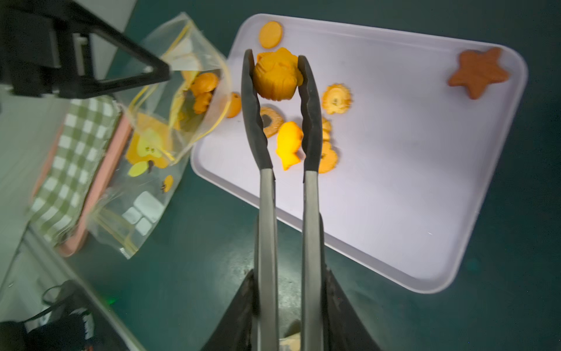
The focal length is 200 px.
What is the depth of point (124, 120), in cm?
40.7
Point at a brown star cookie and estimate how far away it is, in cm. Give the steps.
Position in the image: (480, 71)
Edge pixels: (469, 50), (482, 93)
Size in pixels = sqrt((482 - 469)^2 + (93 - 50)^2) = 45 px
True size ≈ 5.0 cm
Depth = focal length * true size / size in pixels = 200 * 5.0 / 45 = 22.2 cm
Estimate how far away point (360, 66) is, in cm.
27.6
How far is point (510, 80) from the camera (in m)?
0.220
